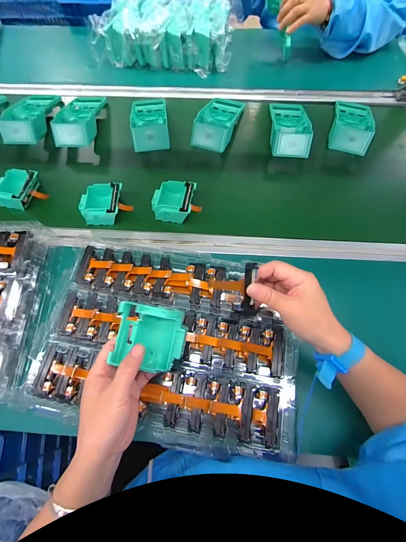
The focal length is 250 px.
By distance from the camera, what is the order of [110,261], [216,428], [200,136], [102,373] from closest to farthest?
[102,373], [216,428], [110,261], [200,136]

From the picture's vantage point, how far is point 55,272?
0.453 metres

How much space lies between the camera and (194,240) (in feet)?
1.592

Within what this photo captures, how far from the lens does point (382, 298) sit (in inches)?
25.82

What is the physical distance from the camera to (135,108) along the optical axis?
0.622 m

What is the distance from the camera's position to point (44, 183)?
0.547m

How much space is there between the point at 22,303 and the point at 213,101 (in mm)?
608

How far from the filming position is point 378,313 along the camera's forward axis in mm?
680

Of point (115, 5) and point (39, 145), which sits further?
point (115, 5)

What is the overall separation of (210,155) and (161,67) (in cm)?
36.1

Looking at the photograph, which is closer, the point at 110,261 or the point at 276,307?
the point at 276,307

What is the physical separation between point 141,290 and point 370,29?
910 millimetres

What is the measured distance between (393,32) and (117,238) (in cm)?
95.0

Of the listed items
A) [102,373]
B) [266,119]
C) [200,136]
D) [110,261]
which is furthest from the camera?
[266,119]

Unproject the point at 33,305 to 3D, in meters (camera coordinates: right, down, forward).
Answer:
(-0.273, 0.055, 0.407)

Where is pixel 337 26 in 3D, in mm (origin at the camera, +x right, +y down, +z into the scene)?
(348, -632, 655)

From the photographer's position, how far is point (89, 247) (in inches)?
16.93

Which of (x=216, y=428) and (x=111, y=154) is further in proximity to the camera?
(x=111, y=154)

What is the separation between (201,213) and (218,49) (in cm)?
46.8

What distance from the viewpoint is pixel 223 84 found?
2.459 feet

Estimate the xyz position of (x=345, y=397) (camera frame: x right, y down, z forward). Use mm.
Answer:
(199, 177, 353)

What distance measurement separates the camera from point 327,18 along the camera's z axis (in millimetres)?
656

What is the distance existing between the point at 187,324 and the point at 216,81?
72.6 cm
